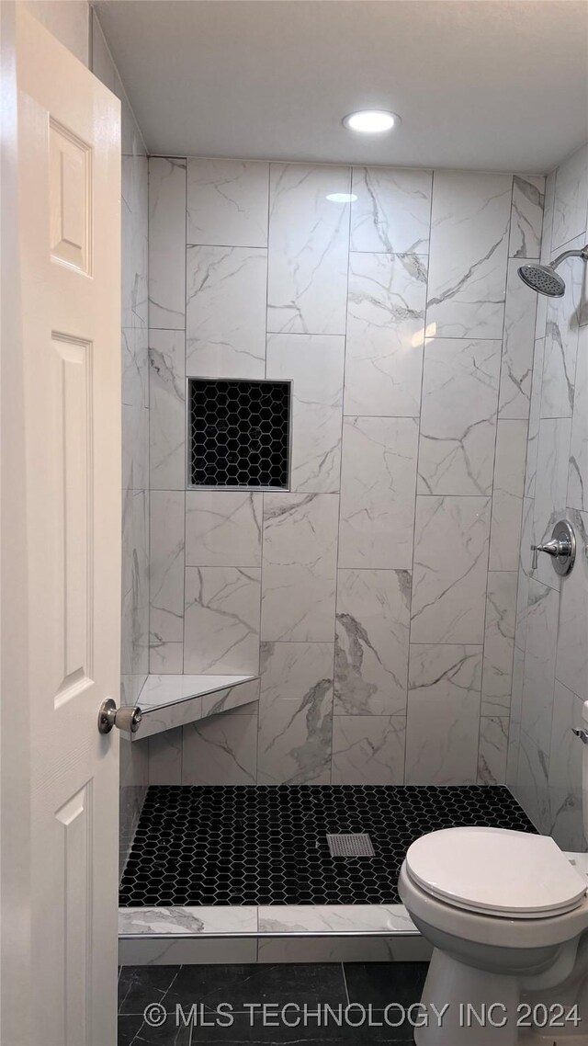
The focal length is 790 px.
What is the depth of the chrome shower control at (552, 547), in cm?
266.8
